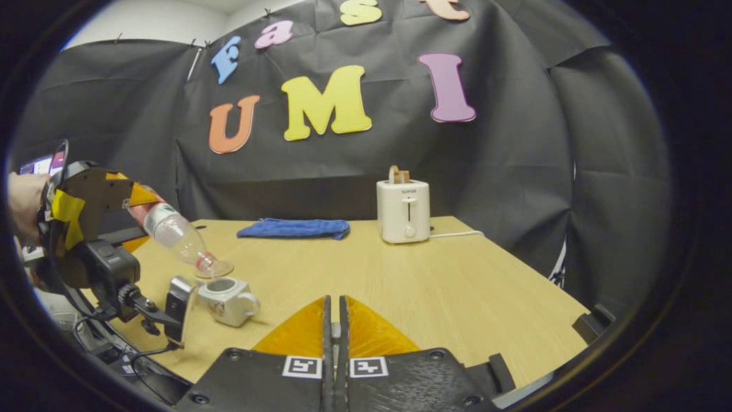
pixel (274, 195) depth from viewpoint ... 83 centimetres
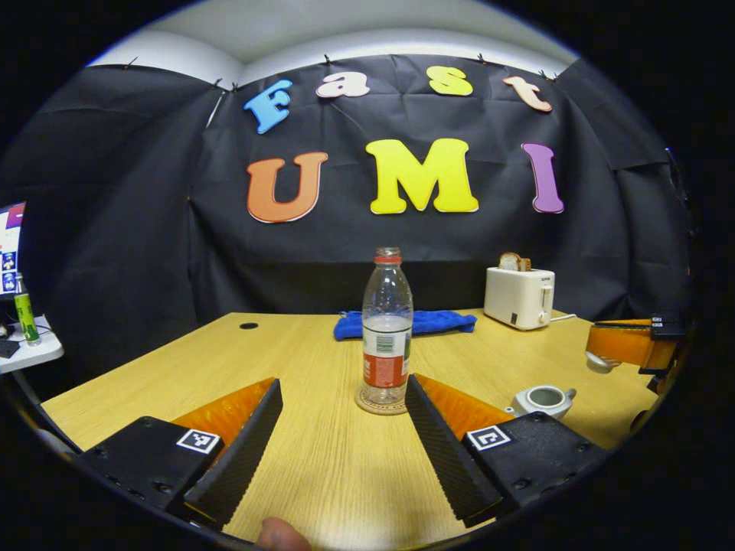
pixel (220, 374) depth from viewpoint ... 31 centimetres
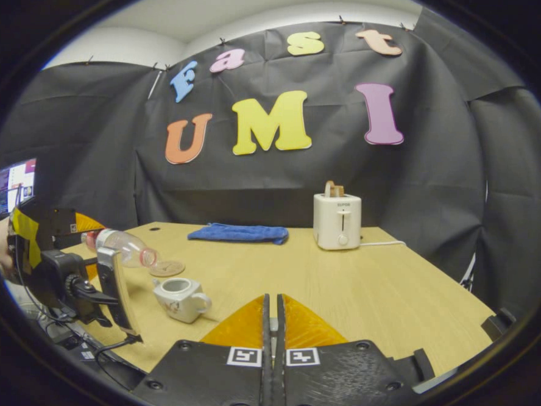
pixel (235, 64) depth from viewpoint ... 85 centimetres
